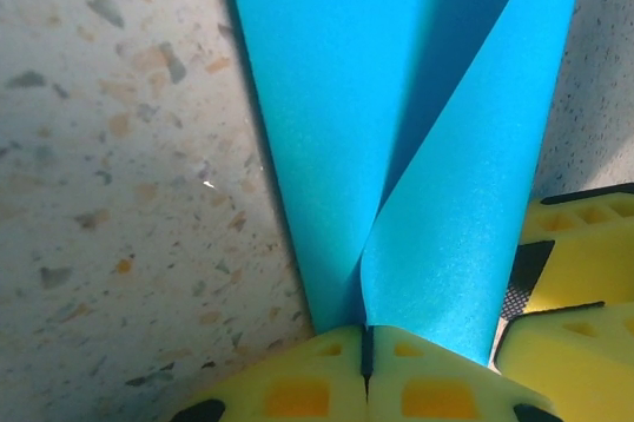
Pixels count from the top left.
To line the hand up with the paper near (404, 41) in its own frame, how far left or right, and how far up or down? Right by 0.6 cm and up by 5.9 cm.
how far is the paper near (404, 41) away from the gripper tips About 6.0 cm.
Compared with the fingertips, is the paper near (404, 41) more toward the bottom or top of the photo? Top.
